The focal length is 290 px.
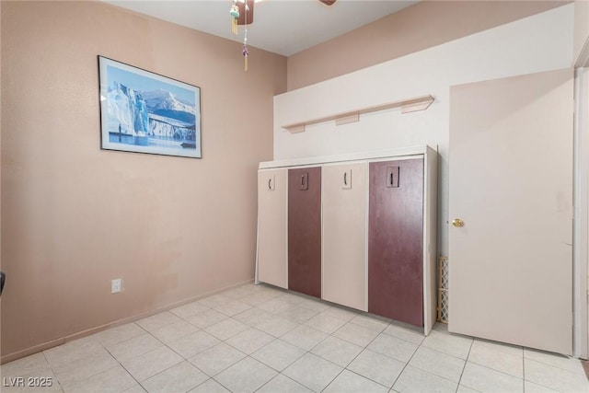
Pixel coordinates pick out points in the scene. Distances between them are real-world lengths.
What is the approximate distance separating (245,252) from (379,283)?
67.9 inches

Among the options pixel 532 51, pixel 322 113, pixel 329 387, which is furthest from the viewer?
pixel 322 113

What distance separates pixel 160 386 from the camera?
1768 mm

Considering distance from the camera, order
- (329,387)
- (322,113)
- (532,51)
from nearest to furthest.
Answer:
1. (329,387)
2. (532,51)
3. (322,113)

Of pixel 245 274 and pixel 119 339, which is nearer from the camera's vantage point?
pixel 119 339

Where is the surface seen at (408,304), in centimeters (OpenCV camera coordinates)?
(95, 90, 240)

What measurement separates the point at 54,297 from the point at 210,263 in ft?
4.46

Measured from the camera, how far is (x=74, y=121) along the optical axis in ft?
7.61

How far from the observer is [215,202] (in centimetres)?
330

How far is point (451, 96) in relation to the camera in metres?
2.32

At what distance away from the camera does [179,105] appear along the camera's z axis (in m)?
2.96

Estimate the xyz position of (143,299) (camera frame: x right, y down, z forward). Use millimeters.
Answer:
(-1443, 983, 2736)

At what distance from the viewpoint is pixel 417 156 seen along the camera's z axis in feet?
7.70

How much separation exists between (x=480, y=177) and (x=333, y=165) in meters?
1.24

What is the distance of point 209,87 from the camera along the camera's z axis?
322 cm

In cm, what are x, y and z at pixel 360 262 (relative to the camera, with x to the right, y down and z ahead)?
(62, 62, 269)

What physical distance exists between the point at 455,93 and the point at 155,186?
2.80m

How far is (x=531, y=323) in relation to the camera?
6.75ft

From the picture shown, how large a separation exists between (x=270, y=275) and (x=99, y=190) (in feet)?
6.46

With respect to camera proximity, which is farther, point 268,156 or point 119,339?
point 268,156

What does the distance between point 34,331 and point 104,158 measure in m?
1.42

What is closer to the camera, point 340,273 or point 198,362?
point 198,362

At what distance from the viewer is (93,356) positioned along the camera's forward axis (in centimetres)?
210
